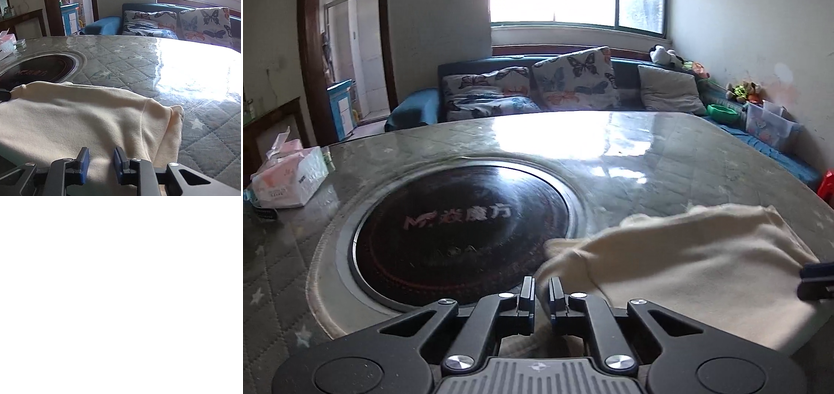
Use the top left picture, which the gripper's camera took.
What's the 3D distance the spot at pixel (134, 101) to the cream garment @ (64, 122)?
A straight line from the spot at pixel (134, 101) to the cream garment @ (64, 122) would be 0.3 feet long.
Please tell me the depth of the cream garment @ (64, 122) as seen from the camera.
Seen from the camera, the cream garment @ (64, 122) lies at a depth of 0.6 feet.
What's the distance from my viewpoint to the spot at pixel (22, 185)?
Relative to the camera, the spot at pixel (22, 185) sits at a depth of 0.2 feet.
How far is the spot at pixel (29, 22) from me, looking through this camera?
The distance from the camera to the spot at pixel (29, 22) is 7.6 feet.
